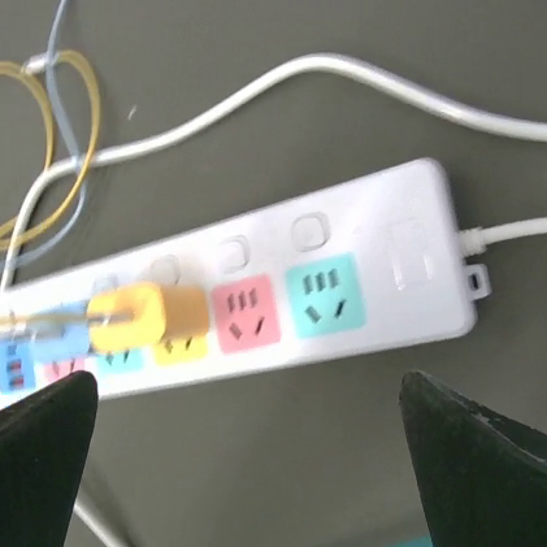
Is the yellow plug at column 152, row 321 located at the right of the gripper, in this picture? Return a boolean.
false
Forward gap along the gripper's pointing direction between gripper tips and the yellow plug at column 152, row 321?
That'd be 2.5 in.
